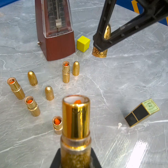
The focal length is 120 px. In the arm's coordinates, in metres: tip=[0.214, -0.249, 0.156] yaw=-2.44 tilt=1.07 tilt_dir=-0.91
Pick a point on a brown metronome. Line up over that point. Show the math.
Brown metronome: at (55, 21)
Where the gripper would land: (75, 153)
Gap right in the picture ≈ -0.044 m
Gap up in the picture ≈ 0.267 m
Picture right, in the arm's axes = (cos(yaw), sin(yaw)) = (cos(-2.44), sin(-2.44)) = (-0.764, -0.645)
Picture up, in the arm's axes = (-sin(yaw), cos(yaw)) = (0.645, -0.764)
Move = gap right * picture right + gap up * picture up = -0.044 * (-0.764, -0.645) + 0.267 * (0.645, -0.764) = (0.206, -0.176) m
New position = tip + move = (0.214, -0.249) + (0.206, -0.176) = (0.420, -0.425) m
Length of the move = sqrt(0.206^2 + (-0.176)^2) = 0.271 m
Lined up before the move (within 0.02 m)? 0.271 >= 0.02, so no
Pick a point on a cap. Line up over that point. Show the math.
Cap: at (100, 53)
Where the gripper would land: (75, 153)
Gap right in the picture ≈ 0.034 m
Gap up in the picture ≈ 0.111 m
Picture right, in the arm's axes = (cos(yaw), sin(yaw)) = (cos(-2.44), sin(-2.44)) = (-0.764, -0.645)
Picture up, in the arm's axes = (-sin(yaw), cos(yaw)) = (0.645, -0.764)
Move = gap right * picture right + gap up * picture up = 0.034 * (-0.764, -0.645) + 0.111 * (0.645, -0.764) = (0.046, -0.107) m
New position = tip + move = (0.214, -0.249) + (0.046, -0.107) = (0.260, -0.356) m
Length of the move = sqrt(0.046^2 + (-0.107)^2) = 0.116 m
Lined up before the move (within 0.02 m)? 0.116 >= 0.02, so no
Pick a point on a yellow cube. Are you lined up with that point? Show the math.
Yellow cube: at (83, 43)
Where the gripper would land: (75, 153)
Gap right in the picture ≈ 0.031 m
Gap up in the picture ≈ 0.281 m
Picture right, in the arm's axes = (cos(yaw), sin(yaw)) = (cos(-2.44), sin(-2.44)) = (-0.764, -0.645)
Picture up, in the arm's axes = (-sin(yaw), cos(yaw)) = (0.645, -0.764)
Move = gap right * picture right + gap up * picture up = 0.031 * (-0.764, -0.645) + 0.281 * (0.645, -0.764) = (0.158, -0.235) m
New position = tip + move = (0.214, -0.249) + (0.158, -0.235) = (0.372, -0.484) m
Length of the move = sqrt(0.158^2 + (-0.235)^2) = 0.283 m
Lined up (within 0.02 m)? 0.283 >= 0.02, so no
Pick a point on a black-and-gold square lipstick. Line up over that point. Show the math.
Black-and-gold square lipstick: at (140, 112)
Where the gripper would land: (75, 153)
Gap right in the picture ≈ 0.125 m
Gap up in the picture ≈ 0.072 m
Picture right, in the arm's axes = (cos(yaw), sin(yaw)) = (cos(-2.44), sin(-2.44)) = (-0.764, -0.645)
Picture up, in the arm's axes = (-sin(yaw), cos(yaw)) = (0.645, -0.764)
Move = gap right * picture right + gap up * picture up = 0.125 * (-0.764, -0.645) + 0.072 * (0.645, -0.764) = (-0.049, -0.136) m
New position = tip + move = (0.214, -0.249) + (-0.049, -0.136) = (0.165, -0.385) m
Length of the move = sqrt((-0.049)^2 + (-0.136)^2) = 0.145 m
Lined up before the move (within 0.02 m)? 0.145 >= 0.02, so no
